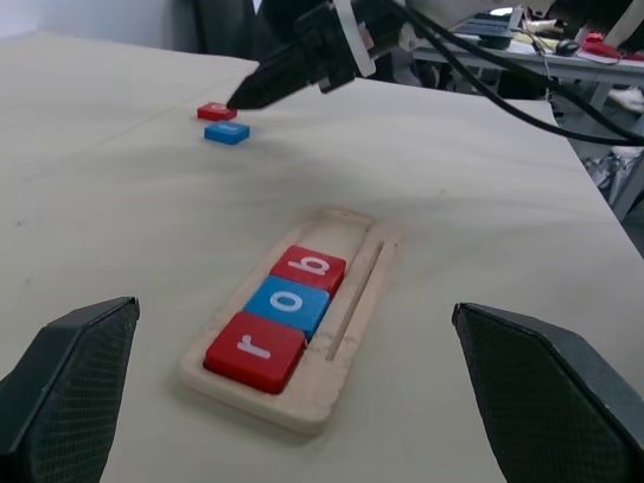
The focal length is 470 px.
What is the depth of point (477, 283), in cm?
25.9
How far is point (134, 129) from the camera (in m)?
0.425
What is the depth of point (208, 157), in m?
0.378
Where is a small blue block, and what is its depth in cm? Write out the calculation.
Location: (229, 133)
Opposite edges: (205, 129), (248, 136)
Span in pixels = sqrt((248 - 205)^2 + (136 - 129)^2) = 44 px
True span ≈ 3.8 cm
Depth = focal length * true span / span in pixels = 470 * 3.8 / 44 = 40.6 cm
